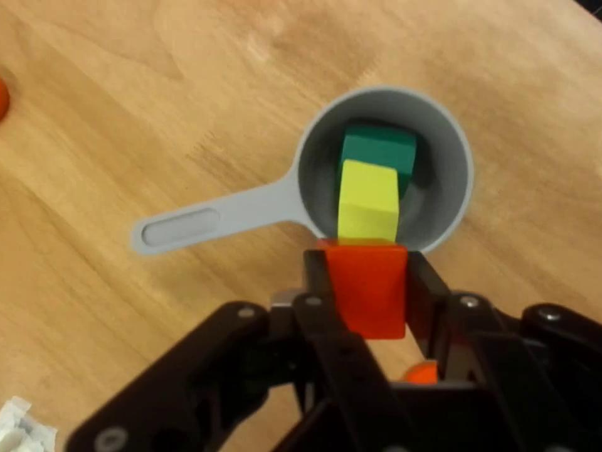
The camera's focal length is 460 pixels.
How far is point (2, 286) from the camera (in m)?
0.287
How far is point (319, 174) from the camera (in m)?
0.272
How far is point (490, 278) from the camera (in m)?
0.276
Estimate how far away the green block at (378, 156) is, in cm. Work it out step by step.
True size ≈ 3.8 cm
Opposite edges: (341, 148), (414, 164)
Size in the image = √((414 - 341)² + (164 - 148)²) = 75 px
Depth = focal length · true size / size in the image = 460 · 3.8 / 75 = 23.3 cm
